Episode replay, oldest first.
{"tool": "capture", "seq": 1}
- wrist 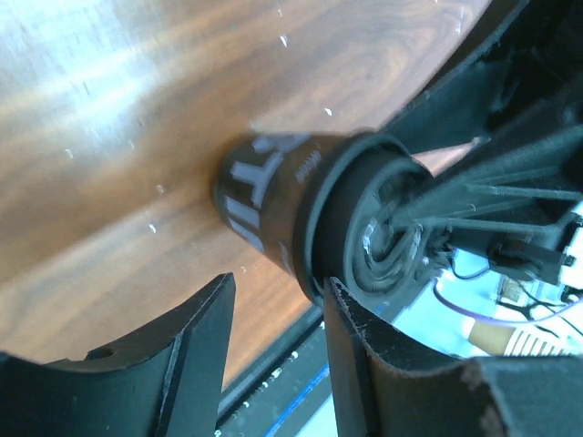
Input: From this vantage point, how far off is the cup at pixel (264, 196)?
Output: 16.7 cm
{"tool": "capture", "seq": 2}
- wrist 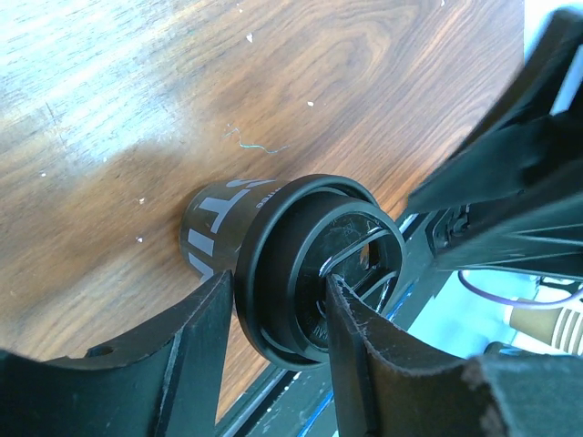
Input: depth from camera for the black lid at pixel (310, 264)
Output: 14.1 cm
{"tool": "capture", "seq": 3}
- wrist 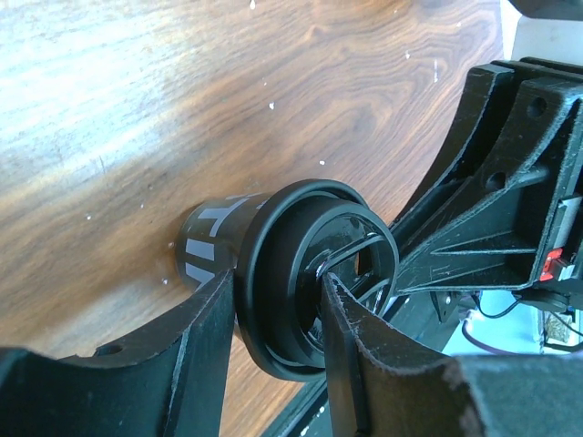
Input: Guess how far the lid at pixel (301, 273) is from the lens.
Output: 13.9 cm
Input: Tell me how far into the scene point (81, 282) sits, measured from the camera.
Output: 17.9 cm
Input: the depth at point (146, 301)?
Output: 20.3 cm
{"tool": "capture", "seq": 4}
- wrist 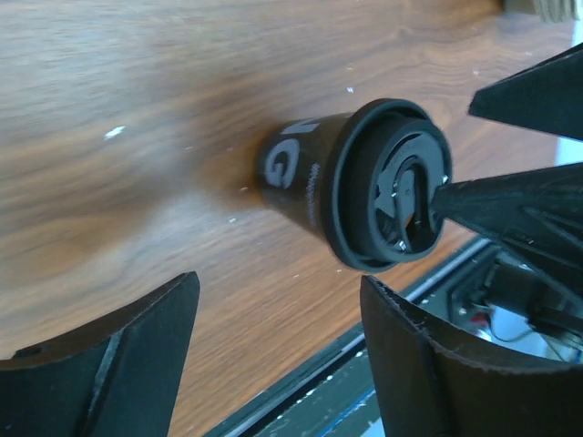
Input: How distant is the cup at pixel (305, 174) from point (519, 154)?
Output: 44.7 cm
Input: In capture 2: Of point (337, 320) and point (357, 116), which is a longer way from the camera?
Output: point (357, 116)
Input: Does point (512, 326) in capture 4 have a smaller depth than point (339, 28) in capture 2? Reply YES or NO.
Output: NO
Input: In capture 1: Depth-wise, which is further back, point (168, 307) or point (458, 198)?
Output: point (168, 307)
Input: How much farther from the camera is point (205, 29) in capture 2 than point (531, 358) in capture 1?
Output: 16.3 cm
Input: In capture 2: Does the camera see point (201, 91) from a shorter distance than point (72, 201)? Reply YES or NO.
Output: NO
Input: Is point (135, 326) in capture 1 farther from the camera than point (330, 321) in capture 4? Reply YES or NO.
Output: NO
